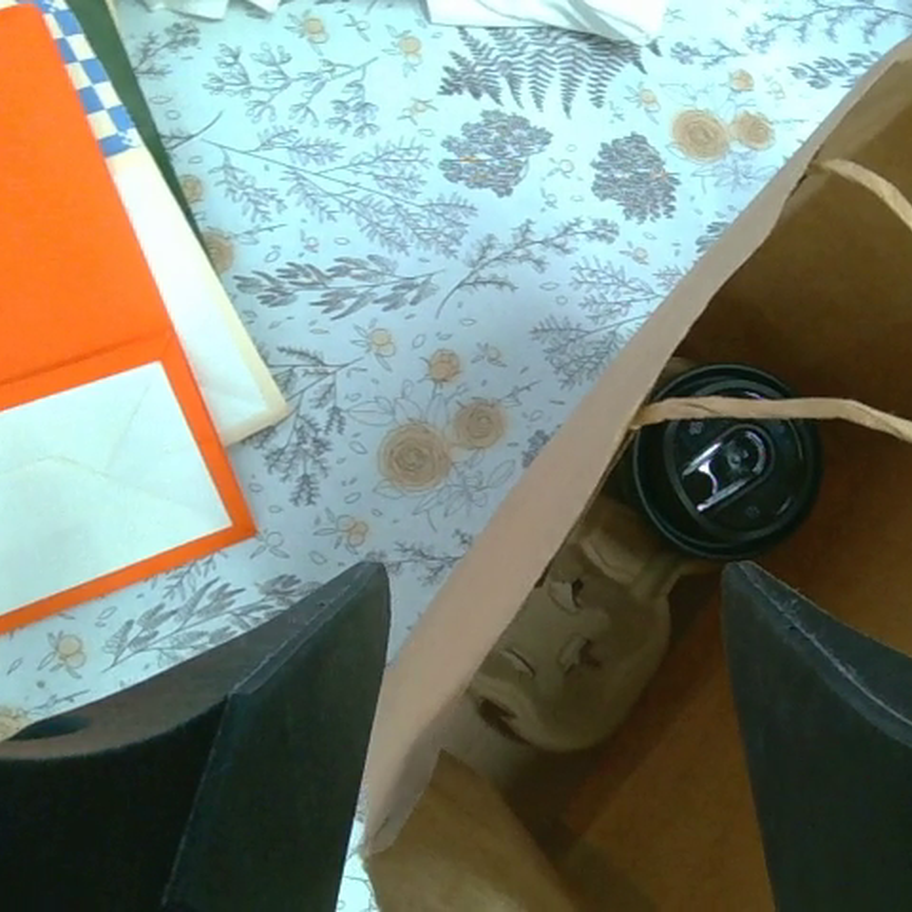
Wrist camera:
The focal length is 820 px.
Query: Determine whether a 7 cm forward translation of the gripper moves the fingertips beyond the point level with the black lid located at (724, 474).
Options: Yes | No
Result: No
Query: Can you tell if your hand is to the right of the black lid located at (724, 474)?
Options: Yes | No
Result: No
